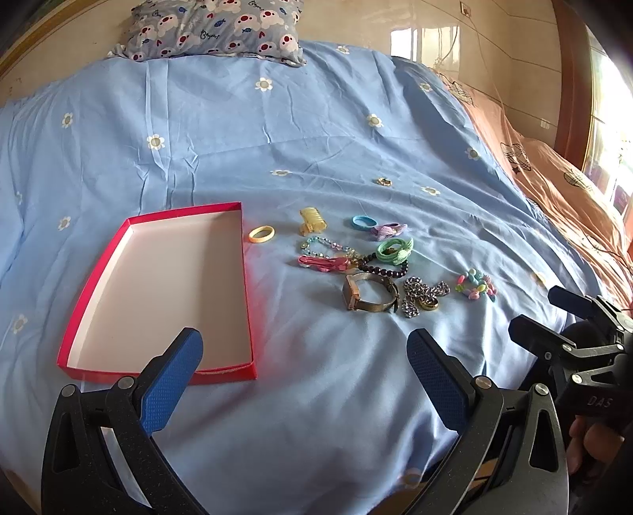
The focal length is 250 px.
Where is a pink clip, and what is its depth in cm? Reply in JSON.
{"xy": [319, 263], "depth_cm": 28.9}
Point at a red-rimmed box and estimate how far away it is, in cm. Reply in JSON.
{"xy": [170, 270], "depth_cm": 28.2}
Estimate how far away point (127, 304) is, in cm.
23.3
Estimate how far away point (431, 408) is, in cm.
14.3
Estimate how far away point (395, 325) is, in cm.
21.1
